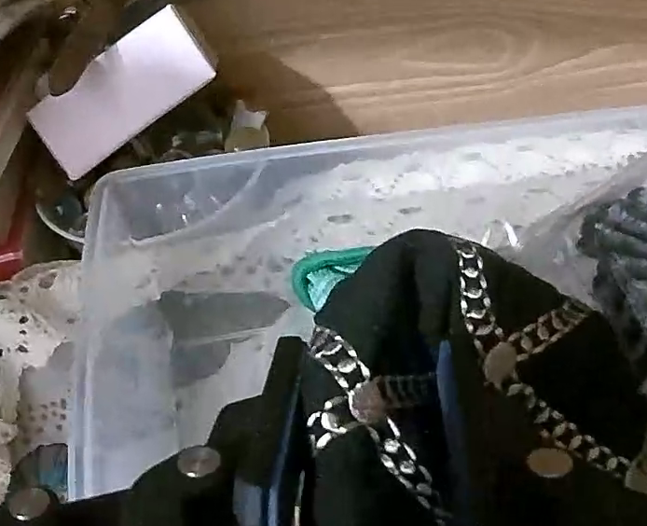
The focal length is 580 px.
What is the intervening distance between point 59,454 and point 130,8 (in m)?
0.166

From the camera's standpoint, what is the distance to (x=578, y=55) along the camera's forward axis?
1.006 feet

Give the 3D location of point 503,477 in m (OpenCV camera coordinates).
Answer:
(0.026, 0.032, 0.078)

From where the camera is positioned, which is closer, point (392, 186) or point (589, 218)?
point (589, 218)

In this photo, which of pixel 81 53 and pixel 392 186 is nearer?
pixel 81 53

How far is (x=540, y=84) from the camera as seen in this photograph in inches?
12.54

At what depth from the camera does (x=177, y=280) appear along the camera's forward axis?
8.45 inches

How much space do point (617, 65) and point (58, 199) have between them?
0.329m

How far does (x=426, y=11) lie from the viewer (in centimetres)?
27.3

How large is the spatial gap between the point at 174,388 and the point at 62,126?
0.349 ft

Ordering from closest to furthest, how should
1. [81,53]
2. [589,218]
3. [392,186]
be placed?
1. [589,218]
2. [81,53]
3. [392,186]

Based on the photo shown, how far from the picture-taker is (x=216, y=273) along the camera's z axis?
8.70 inches

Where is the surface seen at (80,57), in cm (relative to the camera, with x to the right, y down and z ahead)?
(-8.7, -7.0, 18.0)

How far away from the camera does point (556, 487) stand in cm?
7.2

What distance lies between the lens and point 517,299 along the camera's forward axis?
5.08 inches

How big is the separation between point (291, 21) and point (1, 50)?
14.2 cm

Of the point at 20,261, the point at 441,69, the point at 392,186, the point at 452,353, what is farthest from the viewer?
the point at 441,69

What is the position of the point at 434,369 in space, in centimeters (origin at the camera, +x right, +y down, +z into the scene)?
(2.1, 2.1, 10.7)

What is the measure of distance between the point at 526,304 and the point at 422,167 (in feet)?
0.464

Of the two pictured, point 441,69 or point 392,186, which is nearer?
point 392,186

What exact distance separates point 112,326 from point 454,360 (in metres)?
0.096

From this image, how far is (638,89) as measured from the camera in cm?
33.3

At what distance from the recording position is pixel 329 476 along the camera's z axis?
88mm
